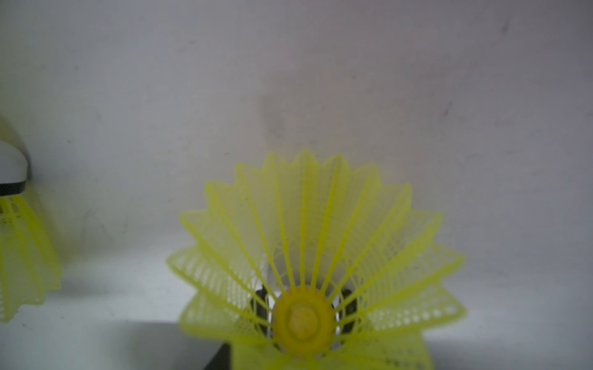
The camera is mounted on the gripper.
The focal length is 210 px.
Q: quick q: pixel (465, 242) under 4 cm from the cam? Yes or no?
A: no
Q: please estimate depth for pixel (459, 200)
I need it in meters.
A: 0.071 m
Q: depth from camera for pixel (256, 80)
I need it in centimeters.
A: 7.2 cm
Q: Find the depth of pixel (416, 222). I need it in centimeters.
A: 7.6 cm
